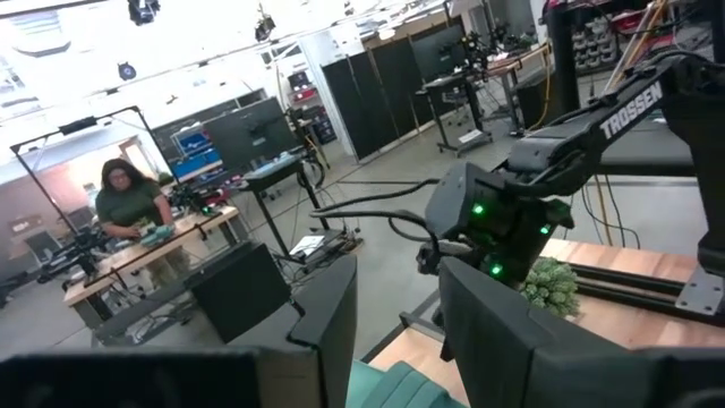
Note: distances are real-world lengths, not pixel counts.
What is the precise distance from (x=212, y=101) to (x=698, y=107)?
15.903ft

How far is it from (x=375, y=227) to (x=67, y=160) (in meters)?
2.777

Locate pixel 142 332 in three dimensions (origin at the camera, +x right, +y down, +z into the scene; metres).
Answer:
(-1.731, 0.969, 2.814)

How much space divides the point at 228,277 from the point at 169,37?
3.176 meters

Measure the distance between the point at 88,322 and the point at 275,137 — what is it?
1922 mm

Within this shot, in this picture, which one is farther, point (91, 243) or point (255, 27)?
point (255, 27)

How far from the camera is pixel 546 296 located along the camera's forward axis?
0.638 m

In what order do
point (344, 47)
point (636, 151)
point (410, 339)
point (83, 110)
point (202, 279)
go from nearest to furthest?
point (410, 339)
point (636, 151)
point (202, 279)
point (83, 110)
point (344, 47)

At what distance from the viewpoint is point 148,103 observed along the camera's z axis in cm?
417.4

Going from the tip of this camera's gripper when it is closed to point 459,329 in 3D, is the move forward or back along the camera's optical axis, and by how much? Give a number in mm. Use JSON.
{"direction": "back", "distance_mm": 21}

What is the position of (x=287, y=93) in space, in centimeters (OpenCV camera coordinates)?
(-107.5, -156.1, 501.5)

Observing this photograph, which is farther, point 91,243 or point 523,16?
point 523,16

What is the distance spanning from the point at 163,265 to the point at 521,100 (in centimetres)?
405.3

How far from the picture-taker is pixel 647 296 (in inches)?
26.40

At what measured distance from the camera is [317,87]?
16.891 ft

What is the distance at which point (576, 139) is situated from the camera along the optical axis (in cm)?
35.3

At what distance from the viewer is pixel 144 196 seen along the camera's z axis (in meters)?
2.927

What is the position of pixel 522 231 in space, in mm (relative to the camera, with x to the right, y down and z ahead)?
(156, 24, 364)

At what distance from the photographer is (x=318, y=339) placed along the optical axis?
0.197 feet

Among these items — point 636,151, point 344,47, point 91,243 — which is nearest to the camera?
point 636,151

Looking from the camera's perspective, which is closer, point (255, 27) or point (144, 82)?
point (144, 82)

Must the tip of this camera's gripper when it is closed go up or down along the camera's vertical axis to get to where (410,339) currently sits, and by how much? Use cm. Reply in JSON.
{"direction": "down", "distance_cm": 20.0}

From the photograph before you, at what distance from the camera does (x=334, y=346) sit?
69 millimetres

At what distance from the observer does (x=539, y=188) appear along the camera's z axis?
345 mm

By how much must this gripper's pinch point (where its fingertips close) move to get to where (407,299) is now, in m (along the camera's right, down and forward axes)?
(0.263, 0.586, 2.300)

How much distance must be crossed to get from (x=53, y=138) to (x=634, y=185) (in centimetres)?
456.4

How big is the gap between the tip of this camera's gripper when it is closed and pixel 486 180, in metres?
0.270
